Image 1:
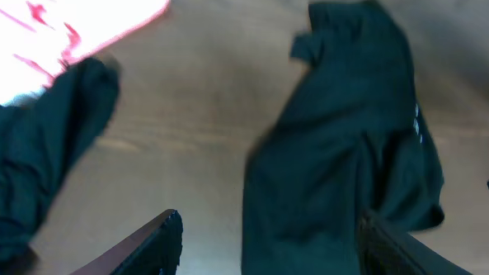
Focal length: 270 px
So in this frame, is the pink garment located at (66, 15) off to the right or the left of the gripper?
Left
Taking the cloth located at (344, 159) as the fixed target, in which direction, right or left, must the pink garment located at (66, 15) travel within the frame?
Right
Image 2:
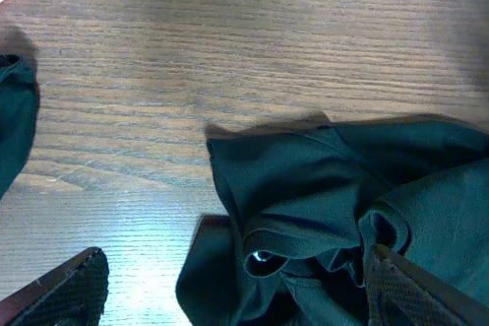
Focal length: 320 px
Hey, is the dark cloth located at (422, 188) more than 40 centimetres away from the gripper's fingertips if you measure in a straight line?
No
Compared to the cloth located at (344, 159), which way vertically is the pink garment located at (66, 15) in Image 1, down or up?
Up
